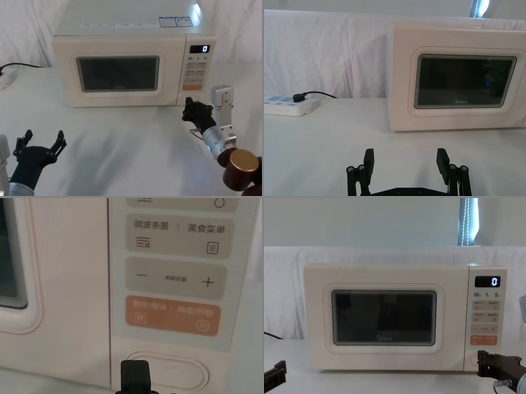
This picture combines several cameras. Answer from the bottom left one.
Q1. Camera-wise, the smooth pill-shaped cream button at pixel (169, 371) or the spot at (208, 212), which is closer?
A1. The spot at (208, 212) is in front.

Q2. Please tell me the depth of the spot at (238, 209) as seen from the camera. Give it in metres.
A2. It's 0.151 m away.

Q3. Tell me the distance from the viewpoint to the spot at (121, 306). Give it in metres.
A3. The camera is 0.195 m from the spot at (121, 306).

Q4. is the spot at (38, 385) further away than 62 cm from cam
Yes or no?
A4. no

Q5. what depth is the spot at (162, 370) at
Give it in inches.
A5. Approximately 8.5 in.

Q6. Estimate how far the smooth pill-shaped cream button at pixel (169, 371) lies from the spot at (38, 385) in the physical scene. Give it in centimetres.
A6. Just about 11.3 cm.

